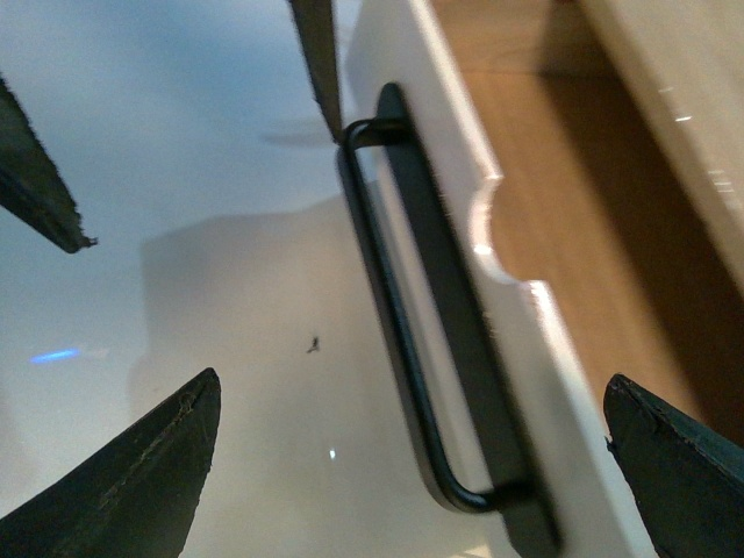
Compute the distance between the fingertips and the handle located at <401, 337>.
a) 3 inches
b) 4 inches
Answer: a)
